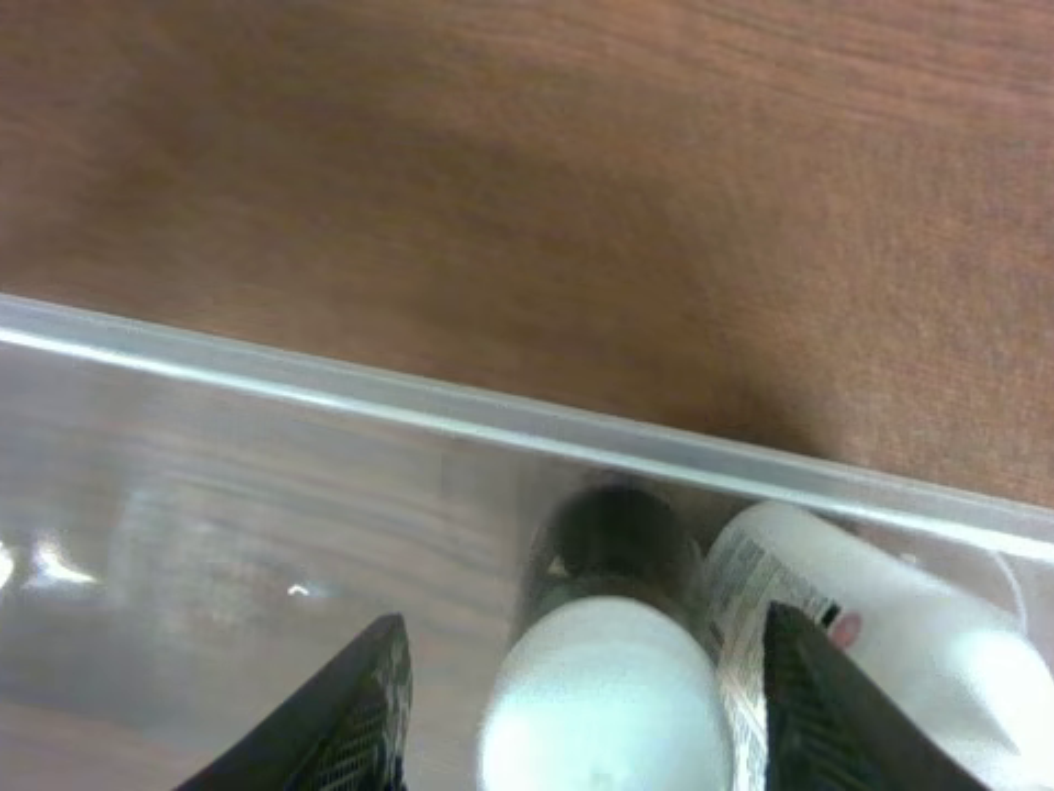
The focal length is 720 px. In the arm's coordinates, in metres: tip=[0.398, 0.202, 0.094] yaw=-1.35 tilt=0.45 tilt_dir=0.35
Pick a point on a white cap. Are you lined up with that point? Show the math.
White cap: pixel (604, 715)
Going straight down, the gripper lands at: (556, 654)
Offset right in the picture ≈ 0.007 m
Offset up in the picture ≈ -0.002 m
Picture right, in the arm's axes = (cos(yaw), sin(yaw)) = (cos(-1.35), sin(-1.35)) = (0.219, -0.976)
Picture up, in the arm's axes = (-sin(yaw), cos(yaw)) = (0.976, 0.219)
Move = offset right · picture right + offset up · picture up = 0.007 · (0.219, -0.976) + (-0.002) · (0.976, 0.219) = (0.000, -0.007) m
New position = tip + move = (0.398, 0.202) + (0.000, -0.007) = (0.398, 0.195) m
Distance to move = √(0.000² + (-0.007)²) = 0.007 m
Lined up (within 0.02 m)? 0.007 < 0.02, so yes
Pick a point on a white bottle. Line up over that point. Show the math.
White bottle: pixel (927, 638)
Going straight down, the gripper lands at: (556, 654)
Offset right in the picture ≈ 0.051 m
Offset up in the picture ≈ 0.002 m
Picture right, in the arm's axes = (cos(yaw), sin(yaw)) = (cos(-1.35), sin(-1.35)) = (0.219, -0.976)
Picture up, in the arm's axes = (-sin(yaw), cos(yaw)) = (0.976, 0.219)
Move = offset right · picture right + offset up · picture up = 0.051 · (0.219, -0.976) + 0.002 · (0.976, 0.219) = (0.013, -0.049) m
New position = tip + move = (0.398, 0.202) + (0.013, -0.049) = (0.411, 0.153) m
Distance to move = √(0.013² + (-0.049)²) = 0.051 m
Lined up before the move (within 0.02 m)? 0.051 ≥ 0.02, so no
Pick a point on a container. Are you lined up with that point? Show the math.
Container: pixel (161, 497)
Going straight down, the gripper lands at: (556, 654)
Offset right in the picture ≈ -0.122 m
Offset up in the picture ≈ 0.005 m
Picture right, in the arm's axes = (cos(yaw), sin(yaw)) = (cos(-1.35), sin(-1.35)) = (0.219, -0.976)
Picture up, in the arm's axes = (-sin(yaw), cos(yaw)) = (0.976, 0.219)
Move = offset right · picture right + offset up · picture up = -0.122 · (0.219, -0.976) + 0.005 · (0.976, 0.219) = (-0.022, 0.120) m
New position = tip + move = (0.398, 0.202) + (-0.022, 0.120) = (0.376, 0.322) m
Distance to move = √((-0.022)² + 0.120²) = 0.122 m
Lined up (within 0.02 m)? 0.122 ≥ 0.02, so no
